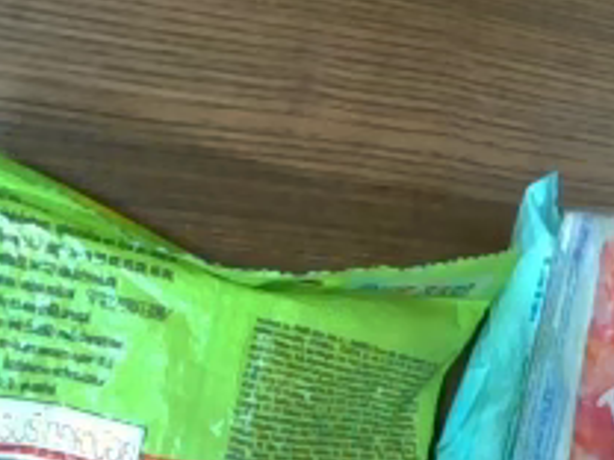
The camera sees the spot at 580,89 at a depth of 285mm.
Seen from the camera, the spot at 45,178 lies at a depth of 253mm.
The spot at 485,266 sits 245mm from the camera.
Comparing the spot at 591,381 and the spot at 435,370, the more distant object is the spot at 435,370.
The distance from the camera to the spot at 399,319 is 243mm.
